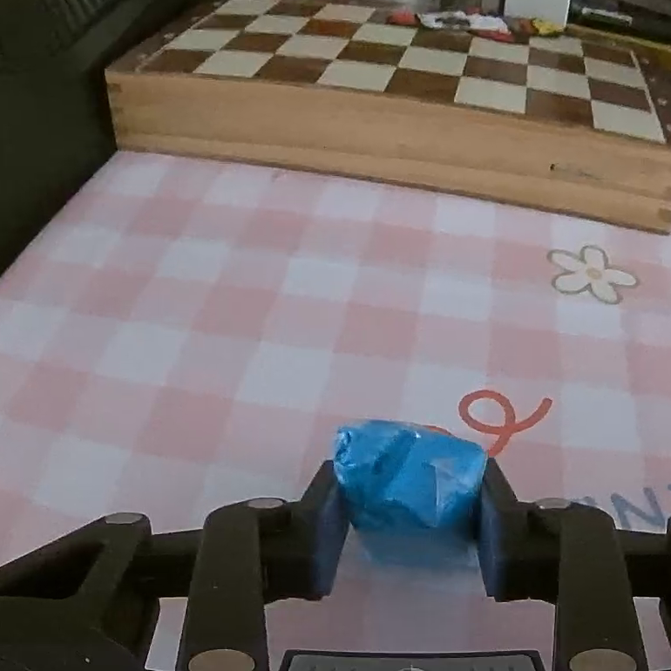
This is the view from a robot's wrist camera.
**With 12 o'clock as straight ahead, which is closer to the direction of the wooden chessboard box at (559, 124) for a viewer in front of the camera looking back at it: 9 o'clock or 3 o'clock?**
9 o'clock

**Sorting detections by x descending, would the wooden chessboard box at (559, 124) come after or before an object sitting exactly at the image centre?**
before

